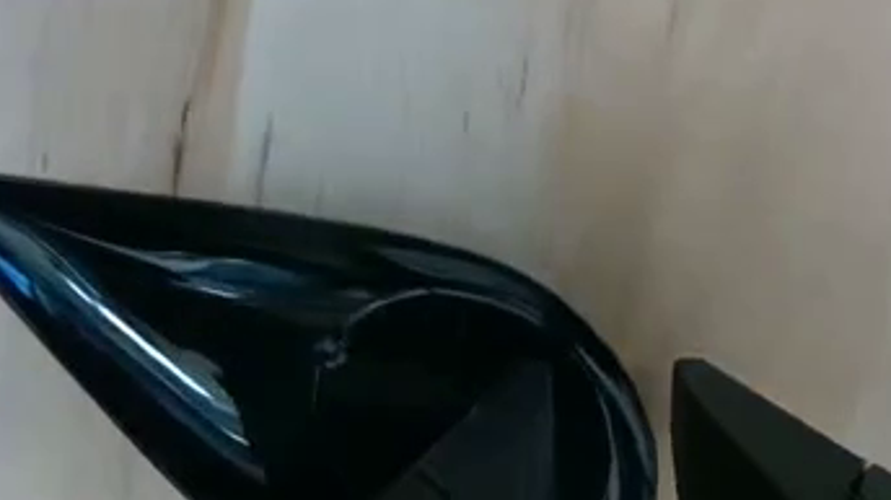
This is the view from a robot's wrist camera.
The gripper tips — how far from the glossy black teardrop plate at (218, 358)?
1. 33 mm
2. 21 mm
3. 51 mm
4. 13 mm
3
